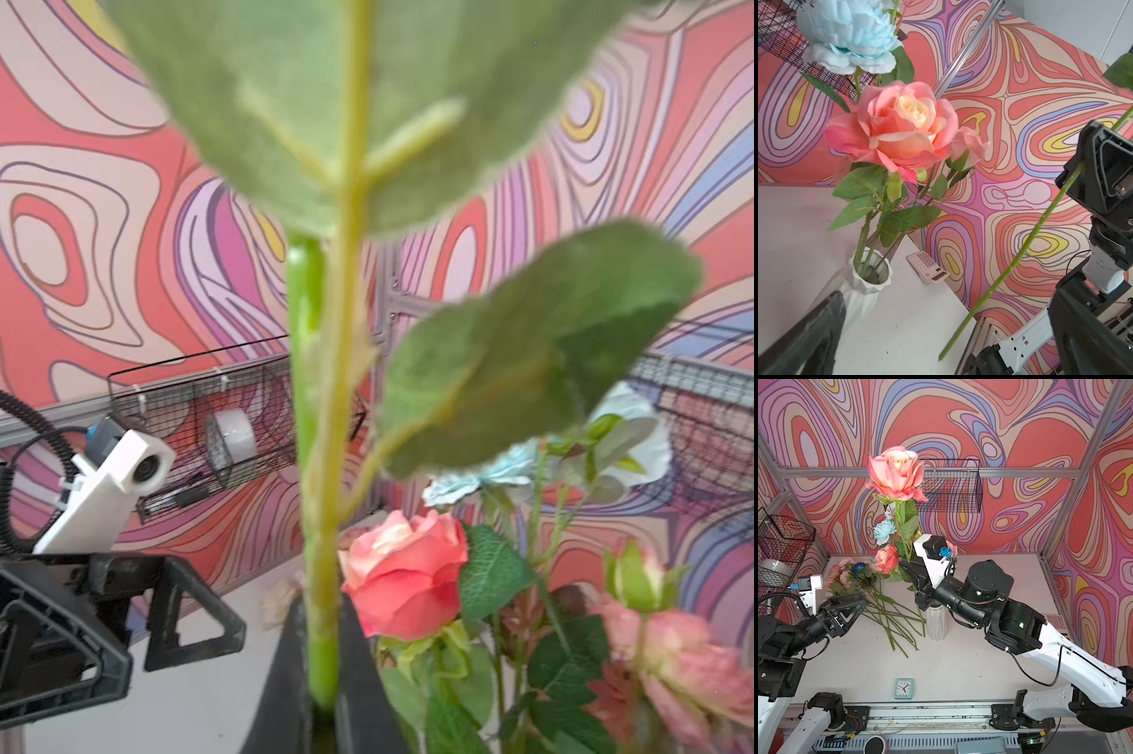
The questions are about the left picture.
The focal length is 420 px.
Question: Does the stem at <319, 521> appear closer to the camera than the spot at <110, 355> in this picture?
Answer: yes

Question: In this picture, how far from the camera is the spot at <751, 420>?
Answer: around 55.0 centimeters

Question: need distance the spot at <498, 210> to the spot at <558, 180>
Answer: around 9.4 centimeters

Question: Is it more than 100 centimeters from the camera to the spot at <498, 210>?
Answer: no

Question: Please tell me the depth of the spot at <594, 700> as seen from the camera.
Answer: around 23.9 centimeters

